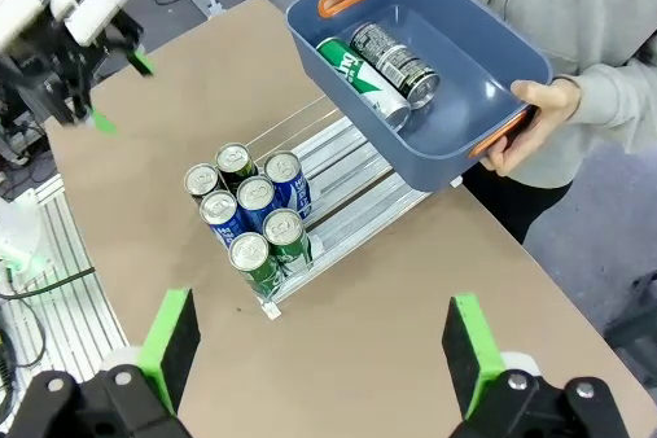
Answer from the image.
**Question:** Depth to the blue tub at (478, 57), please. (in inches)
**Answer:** 21.1 inches

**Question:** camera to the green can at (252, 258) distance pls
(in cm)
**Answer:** 57.8 centimetres

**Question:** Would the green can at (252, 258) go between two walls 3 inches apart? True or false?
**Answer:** True

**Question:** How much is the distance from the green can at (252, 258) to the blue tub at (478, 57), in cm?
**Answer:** 37.7 centimetres

